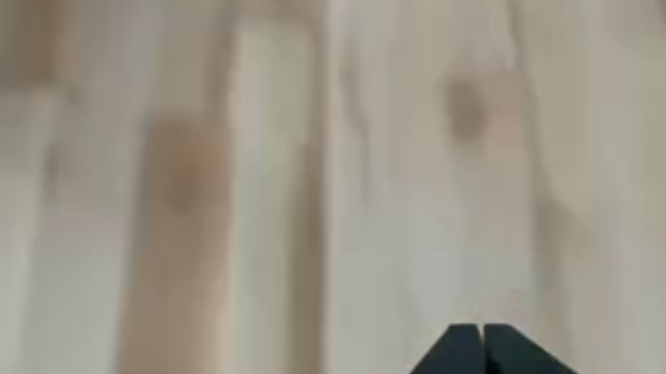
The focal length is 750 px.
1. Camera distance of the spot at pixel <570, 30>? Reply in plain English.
The depth is 35.3 centimeters.
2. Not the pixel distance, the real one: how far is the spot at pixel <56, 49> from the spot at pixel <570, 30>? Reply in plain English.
Around 25.3 centimeters, point to point.
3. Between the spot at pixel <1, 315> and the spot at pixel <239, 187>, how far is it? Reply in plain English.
Roughly 11.3 centimeters in a straight line.
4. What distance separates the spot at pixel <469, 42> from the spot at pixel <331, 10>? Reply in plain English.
Close to 7.1 centimeters.
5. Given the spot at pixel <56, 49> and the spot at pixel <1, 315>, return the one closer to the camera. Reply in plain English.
the spot at pixel <1, 315>
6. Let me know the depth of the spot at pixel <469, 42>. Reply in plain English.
Its depth is about 35.8 centimeters.
